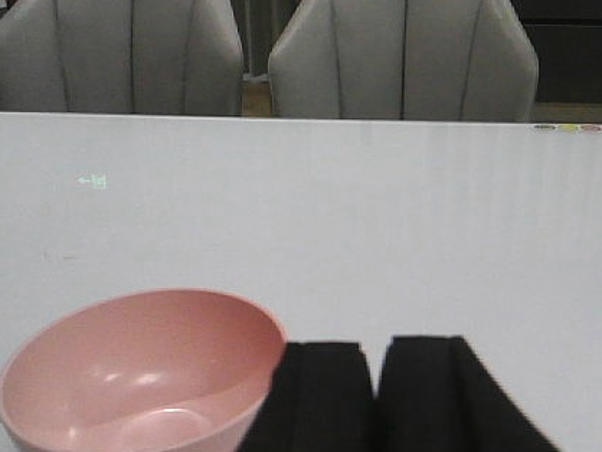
proximity winner the spot at pixel column 71, row 374 vs the spot at pixel column 314, row 334 ... the spot at pixel column 71, row 374
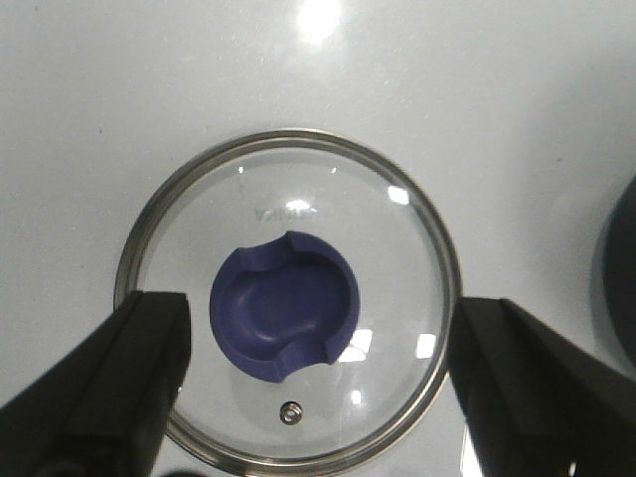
proximity winner the spot at pixel column 514, row 342 vs the spot at pixel column 464, row 80 ... the spot at pixel column 514, row 342
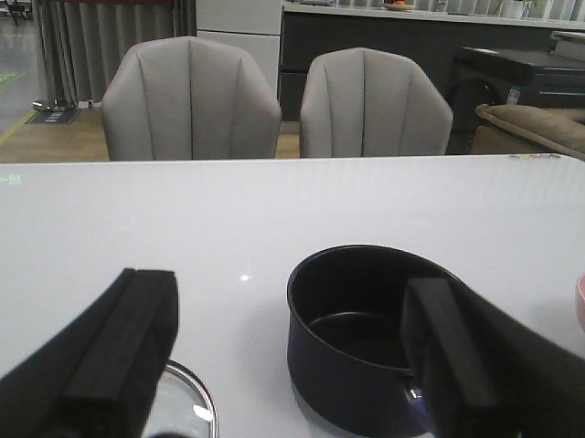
proximity winner the spot at pixel column 207, row 239 vs the spot at pixel column 205, row 163 ... the spot at pixel column 207, row 239
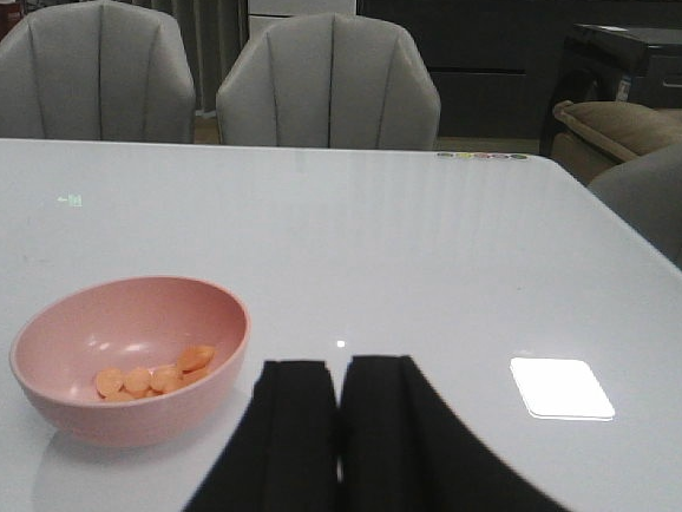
proximity winner the spot at pixel column 70, row 100 vs the spot at pixel column 374, row 240 ... the spot at pixel column 374, row 240
